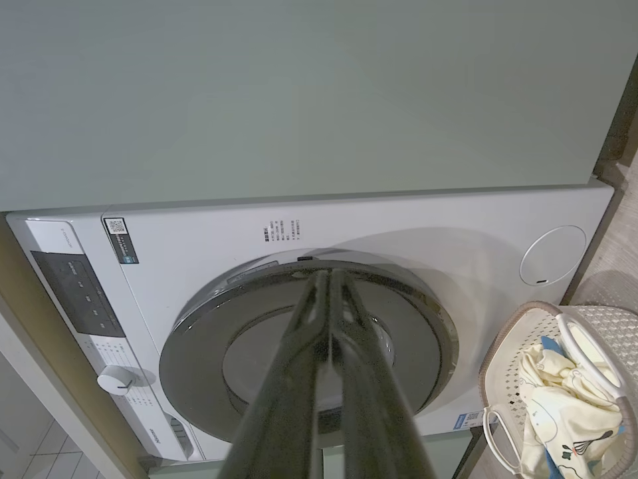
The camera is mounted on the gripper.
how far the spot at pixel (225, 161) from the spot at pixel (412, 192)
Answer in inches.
approximately 9.1 inches

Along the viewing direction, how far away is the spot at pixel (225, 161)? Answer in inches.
approximately 14.5 inches

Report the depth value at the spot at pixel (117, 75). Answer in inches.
approximately 12.5 inches

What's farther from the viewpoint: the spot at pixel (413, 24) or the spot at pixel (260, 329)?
the spot at pixel (260, 329)

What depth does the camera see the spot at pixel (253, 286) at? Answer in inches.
approximately 16.4 inches

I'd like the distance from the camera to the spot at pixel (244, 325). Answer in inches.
approximately 19.3 inches

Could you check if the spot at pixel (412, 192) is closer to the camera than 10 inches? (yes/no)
no

